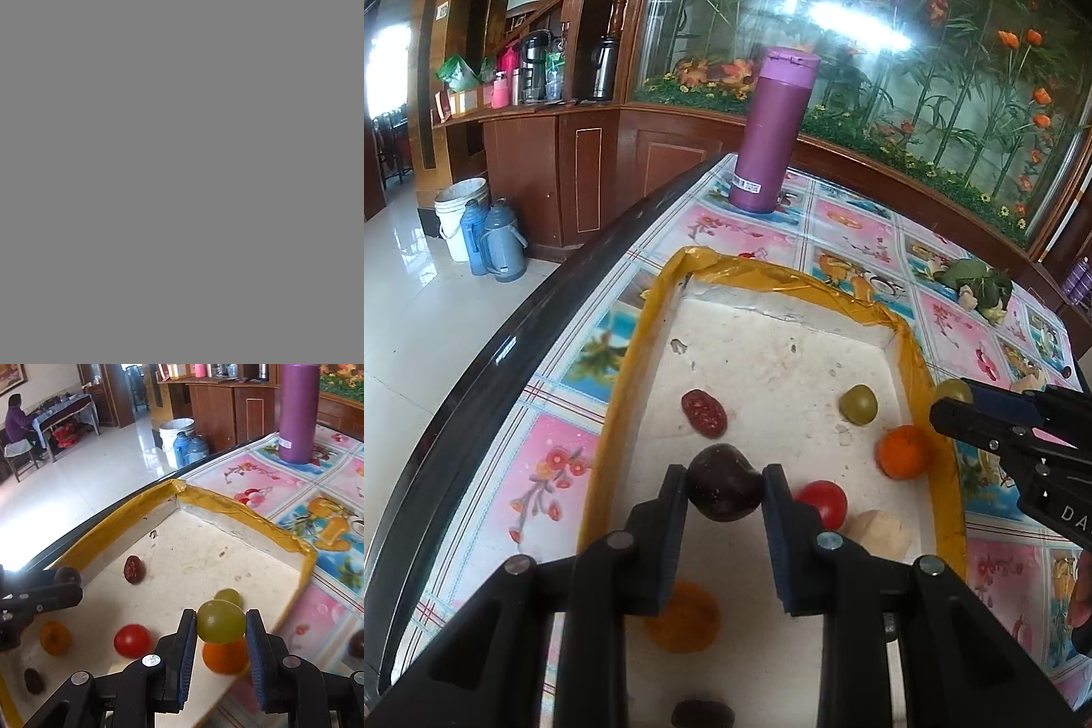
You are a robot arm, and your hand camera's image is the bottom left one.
### Tell me which of the spot at pixel [61, 402] and the green grape at pixel [220, 620] is more distant from the lens. Reply in plain English.
The spot at pixel [61, 402] is deeper.

### Find the depth of the spot at pixel [35, 537]. Round it. Reply in plain English.
Depth: 6 feet.

### Could you estimate how far the spot at pixel [353, 474] is from the camera? Round it. Reply in plain English.
That's 1 foot.

### Need depth of the spot at pixel [48, 492] from the camera. Round it. Reply in plain English.
It's 7 feet away.

### is the orange at pixel [224, 658] nearer to camera compared to the spot at pixel [208, 584]
Yep

